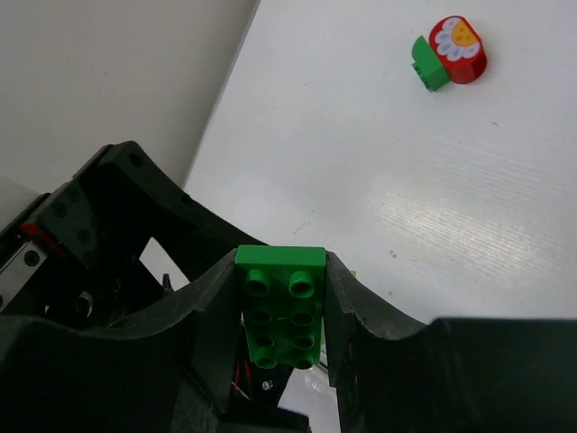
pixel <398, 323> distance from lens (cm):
8
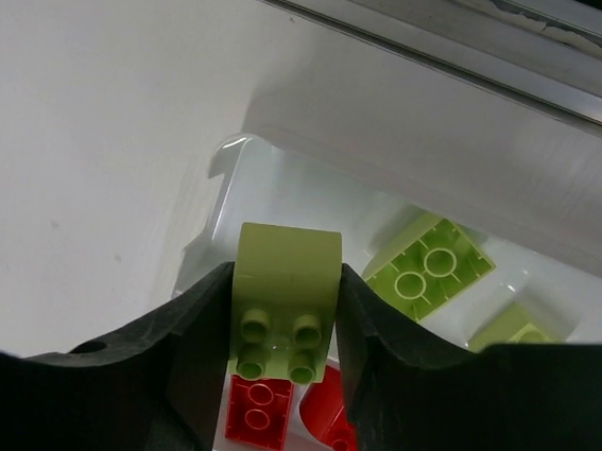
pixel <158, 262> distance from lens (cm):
22
